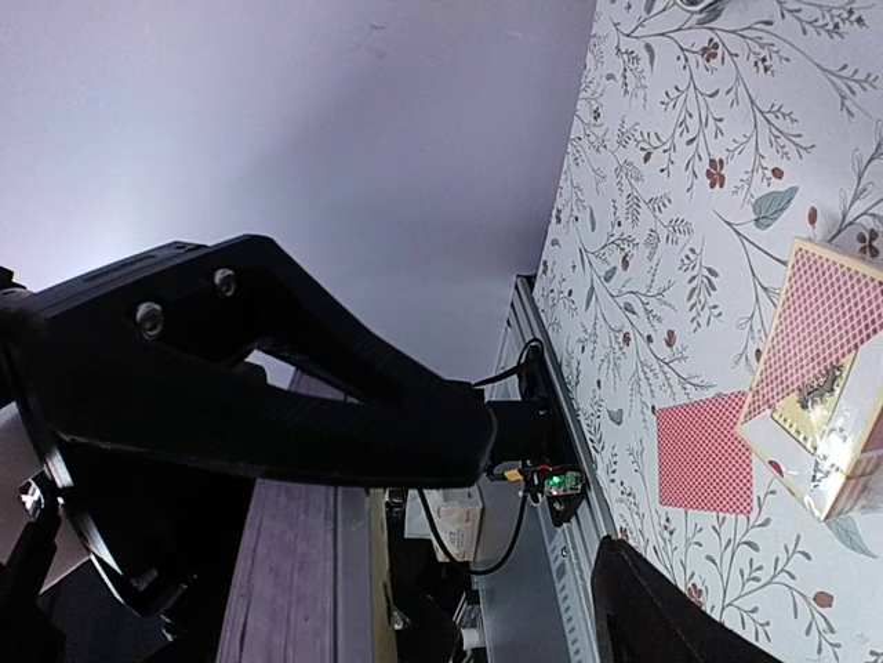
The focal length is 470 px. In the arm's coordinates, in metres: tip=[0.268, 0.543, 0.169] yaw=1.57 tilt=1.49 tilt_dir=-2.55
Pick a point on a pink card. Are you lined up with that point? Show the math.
Pink card: at (704, 456)
Spot straight below the gripper: (450, 569)
Gap right in the picture: about -0.105 m (measured in the arm's xy plane; from this camera angle, the point appears right of the landing spot)
Gap up in the picture: about 0.050 m
Picture right, in the arm's axes = (cos(yaw), sin(yaw)) = (cos(1.57), sin(1.57)) = (0.001, 1.000)
Picture up, in the arm's axes = (-sin(yaw), cos(yaw)) = (-1.000, 0.001)
Move = gap right * picture right + gap up * picture up = -0.105 * (0.001, 1.000) + 0.050 * (-1.000, 0.001) = (-0.050, -0.105) m
Goal = tip + move = (0.268, 0.543) + (-0.050, -0.105) = (0.218, 0.438) m
Distance to move = sqrt((-0.050)^2 + (-0.105)^2) = 0.116 m
Lined up (within 0.02 m)? 0.116 >= 0.02, so no
